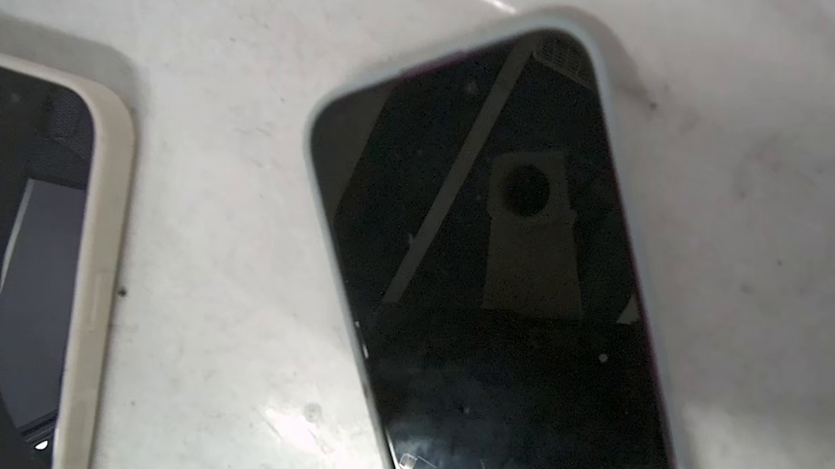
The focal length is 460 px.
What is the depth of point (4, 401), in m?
0.14
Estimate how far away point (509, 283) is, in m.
0.12
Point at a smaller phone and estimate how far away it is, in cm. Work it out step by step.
Pixel: (462, 150)
Opposite edges: (354, 348), (648, 327)
Apparent span = √((648 − 354)² + (348 − 327)²) = 295 px
True span ≈ 7.6 cm
Distance = focal length × true span ÷ apparent span = 460 × 7.6 ÷ 295 = 11.9 cm
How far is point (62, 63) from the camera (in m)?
0.13
